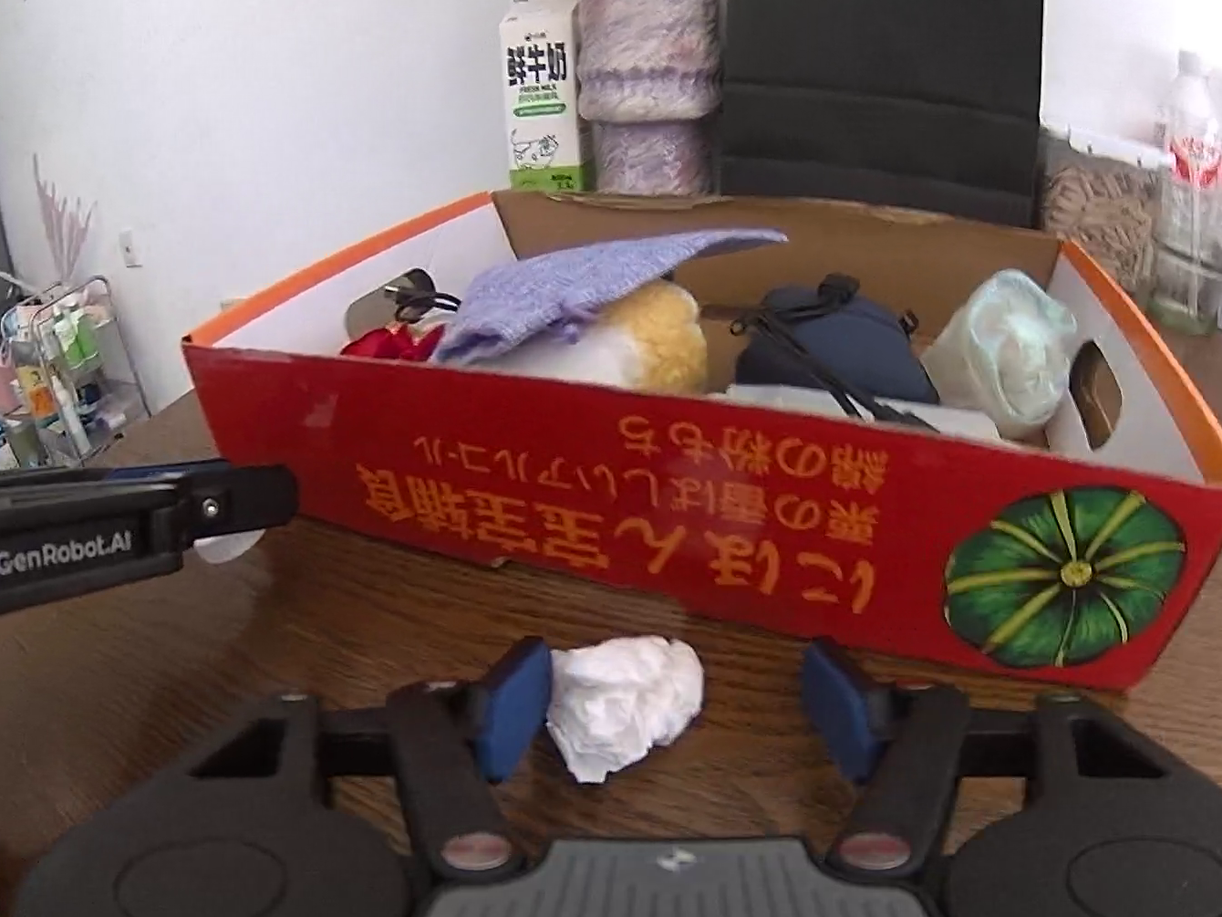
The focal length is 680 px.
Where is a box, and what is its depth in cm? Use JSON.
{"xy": [887, 538], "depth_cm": 14.7}
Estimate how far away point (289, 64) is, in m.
0.703
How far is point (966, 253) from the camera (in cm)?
30.5
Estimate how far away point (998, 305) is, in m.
0.231
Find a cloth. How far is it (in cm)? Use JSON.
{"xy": [584, 286], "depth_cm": 21.3}
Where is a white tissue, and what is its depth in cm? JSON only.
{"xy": [624, 699], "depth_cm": 14.2}
